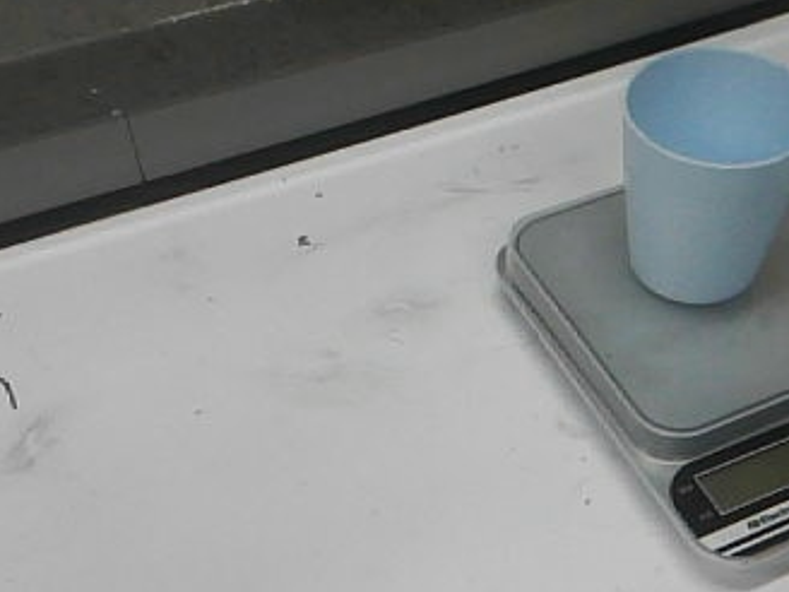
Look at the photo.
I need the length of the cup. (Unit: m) close to 0.100 m
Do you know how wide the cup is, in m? 0.068 m
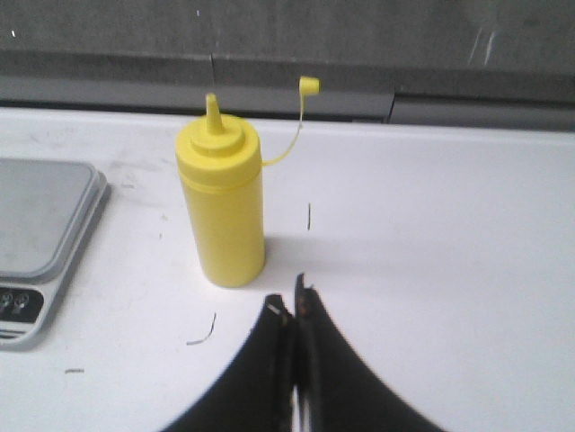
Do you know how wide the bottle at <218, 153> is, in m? 0.057 m
